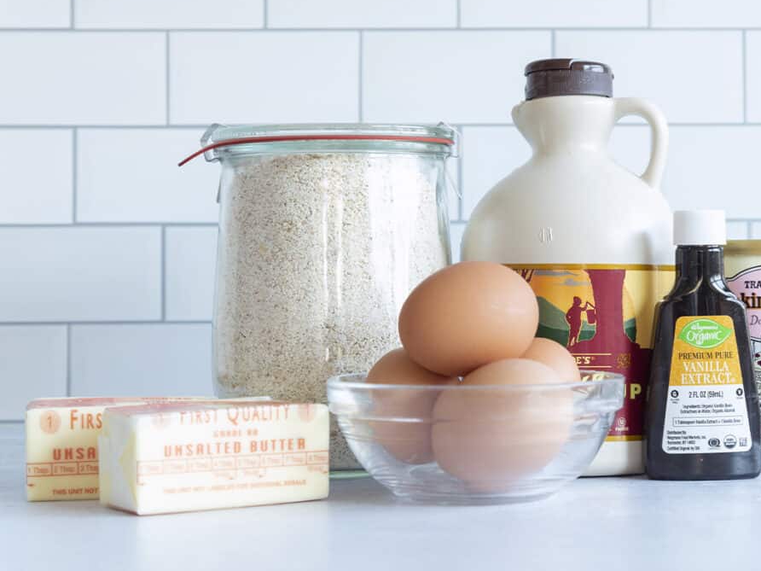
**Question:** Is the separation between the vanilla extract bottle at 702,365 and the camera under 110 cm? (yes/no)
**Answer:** yes

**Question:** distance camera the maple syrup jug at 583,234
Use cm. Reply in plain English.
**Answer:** Somewhere near 69.8 cm.

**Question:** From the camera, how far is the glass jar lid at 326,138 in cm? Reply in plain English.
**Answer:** 71.0 cm.

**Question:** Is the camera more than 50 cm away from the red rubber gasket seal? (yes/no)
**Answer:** yes

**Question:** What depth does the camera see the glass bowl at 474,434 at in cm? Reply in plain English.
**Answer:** Roughly 62.3 cm from the viewpoint.

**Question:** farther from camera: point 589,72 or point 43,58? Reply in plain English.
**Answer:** Point 43,58 lies farther out.

